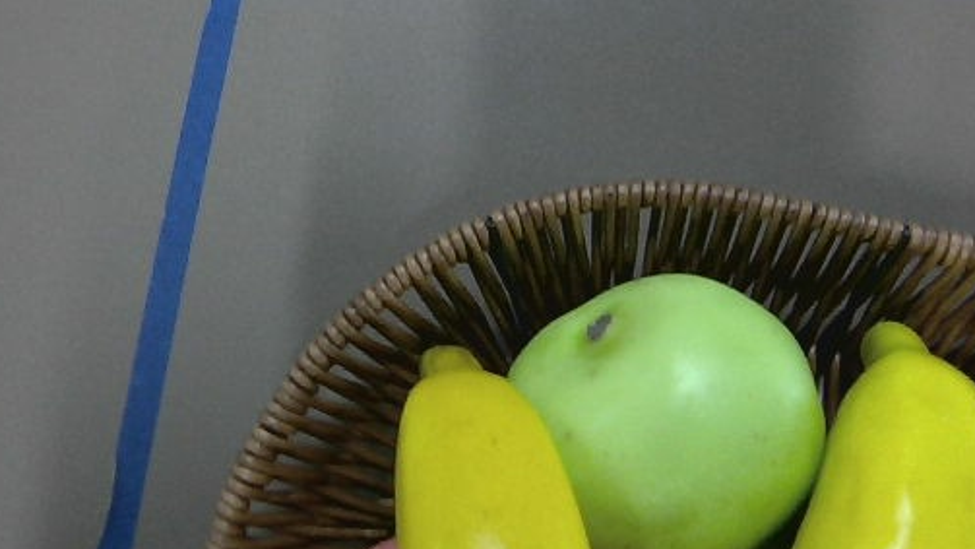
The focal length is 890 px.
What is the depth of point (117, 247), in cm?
26.9
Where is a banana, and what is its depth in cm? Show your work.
Position in the image: (487, 516)
Edges: (396, 483), (568, 483)
Span in pixels = 568 - 396 = 172 px
True span ≈ 3.2 cm
Distance = focal length × true span / span in pixels = 890 × 3.2 / 172 = 16.6 cm
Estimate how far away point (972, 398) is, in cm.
17.8
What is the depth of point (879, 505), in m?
0.17
